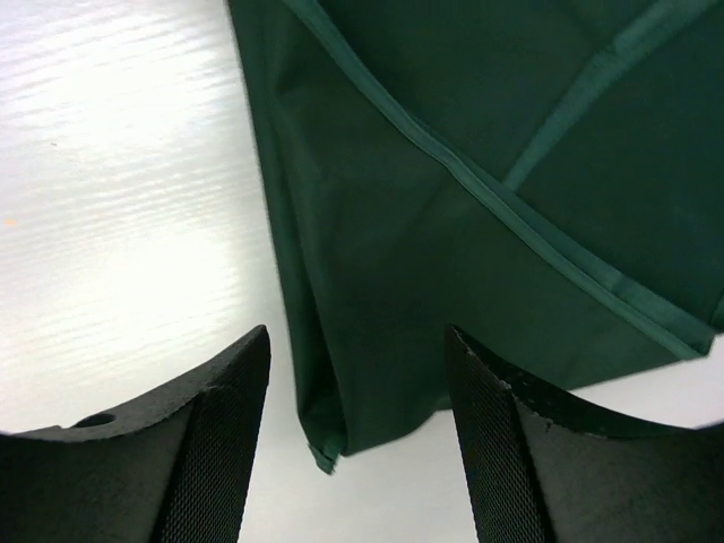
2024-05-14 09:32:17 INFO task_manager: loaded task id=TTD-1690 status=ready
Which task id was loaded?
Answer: TTD-1690
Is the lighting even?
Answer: No, there is a bright glare on the left side of the pale surface.
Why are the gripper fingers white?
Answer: They aren't white; they're black.
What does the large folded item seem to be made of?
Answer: Fabric
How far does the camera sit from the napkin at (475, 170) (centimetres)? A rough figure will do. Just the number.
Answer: 21
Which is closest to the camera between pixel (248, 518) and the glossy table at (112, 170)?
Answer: glossy table at (112, 170)
